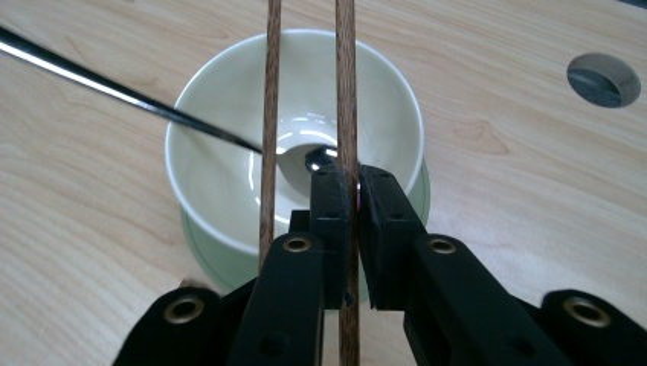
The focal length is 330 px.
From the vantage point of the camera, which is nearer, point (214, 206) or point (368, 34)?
point (214, 206)

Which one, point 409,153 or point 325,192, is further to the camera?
point 409,153

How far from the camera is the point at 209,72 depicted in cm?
17.3

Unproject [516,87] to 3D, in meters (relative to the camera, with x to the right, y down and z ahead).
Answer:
(0.143, -0.070, 0.244)

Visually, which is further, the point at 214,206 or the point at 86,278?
the point at 86,278

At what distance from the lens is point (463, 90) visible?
24.4 centimetres

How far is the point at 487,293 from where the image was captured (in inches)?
2.28

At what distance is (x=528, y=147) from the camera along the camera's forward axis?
22.5 cm

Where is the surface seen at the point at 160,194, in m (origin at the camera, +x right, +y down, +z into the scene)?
(-0.109, 0.008, 0.222)

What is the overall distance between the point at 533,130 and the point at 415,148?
5.15 inches

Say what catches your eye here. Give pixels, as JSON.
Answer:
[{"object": "pale green bowl", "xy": [231, 145]}]

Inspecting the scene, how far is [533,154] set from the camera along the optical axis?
0.733 ft

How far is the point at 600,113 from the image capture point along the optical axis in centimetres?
23.4

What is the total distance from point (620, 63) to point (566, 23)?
5.0cm

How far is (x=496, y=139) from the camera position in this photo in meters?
0.228

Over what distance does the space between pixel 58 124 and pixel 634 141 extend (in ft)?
1.347

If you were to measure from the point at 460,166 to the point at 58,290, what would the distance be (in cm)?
26.5

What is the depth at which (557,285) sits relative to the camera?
192mm
